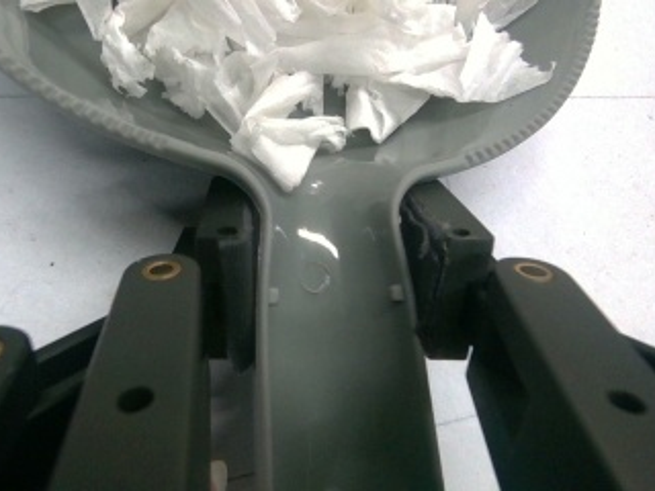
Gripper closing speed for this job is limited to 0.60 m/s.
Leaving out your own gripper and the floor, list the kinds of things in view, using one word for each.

Dustpan, paper

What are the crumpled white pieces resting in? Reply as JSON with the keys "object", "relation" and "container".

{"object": "crumpled white pieces", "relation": "in", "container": "grey scoop"}

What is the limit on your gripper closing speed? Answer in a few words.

0.60 m/s

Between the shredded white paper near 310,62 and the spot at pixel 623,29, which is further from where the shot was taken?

The spot at pixel 623,29 is deeper.

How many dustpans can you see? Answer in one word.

One

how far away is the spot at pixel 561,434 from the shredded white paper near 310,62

approx 9.0 cm

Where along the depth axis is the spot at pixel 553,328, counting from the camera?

Roughly 6.8 cm.

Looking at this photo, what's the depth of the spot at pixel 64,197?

That's 9.2 cm.

